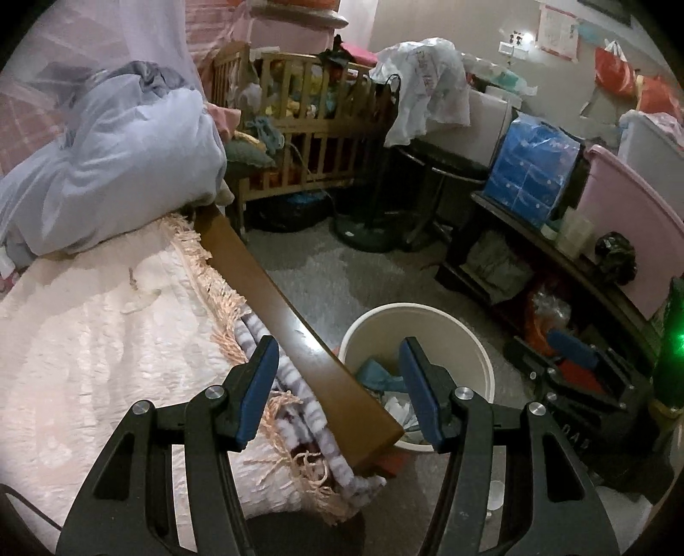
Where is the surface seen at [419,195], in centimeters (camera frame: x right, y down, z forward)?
(43.8, -45.0, 133.4)

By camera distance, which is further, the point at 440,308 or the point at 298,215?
the point at 298,215

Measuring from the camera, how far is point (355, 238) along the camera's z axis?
1.217 m

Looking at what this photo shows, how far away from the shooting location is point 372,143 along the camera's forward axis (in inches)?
47.21

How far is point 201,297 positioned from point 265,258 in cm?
79.4

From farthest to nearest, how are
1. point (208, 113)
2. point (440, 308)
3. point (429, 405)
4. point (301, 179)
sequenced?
point (301, 179) > point (440, 308) > point (208, 113) > point (429, 405)

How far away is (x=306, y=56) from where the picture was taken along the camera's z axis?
0.722 metres

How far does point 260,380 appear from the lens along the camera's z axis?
96 millimetres

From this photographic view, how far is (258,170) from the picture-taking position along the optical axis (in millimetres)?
528

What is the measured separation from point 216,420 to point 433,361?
1.730 feet

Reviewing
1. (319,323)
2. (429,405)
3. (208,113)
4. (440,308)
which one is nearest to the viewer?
(429,405)

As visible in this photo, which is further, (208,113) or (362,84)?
(362,84)

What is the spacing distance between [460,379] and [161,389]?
50.3 cm

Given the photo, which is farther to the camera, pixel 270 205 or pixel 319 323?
pixel 270 205

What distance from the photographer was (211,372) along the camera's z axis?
0.770 feet

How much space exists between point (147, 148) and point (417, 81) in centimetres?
89.7

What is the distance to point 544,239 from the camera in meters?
0.693

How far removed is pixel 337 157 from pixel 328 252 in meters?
0.451

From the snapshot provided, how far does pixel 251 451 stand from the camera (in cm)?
18.8

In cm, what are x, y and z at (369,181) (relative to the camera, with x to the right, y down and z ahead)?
(15.9, -50.4, 130.5)

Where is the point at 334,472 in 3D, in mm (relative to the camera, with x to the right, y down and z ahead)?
(-4, 171, 188)

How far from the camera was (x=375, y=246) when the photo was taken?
1202mm

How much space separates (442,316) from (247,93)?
88.8 centimetres
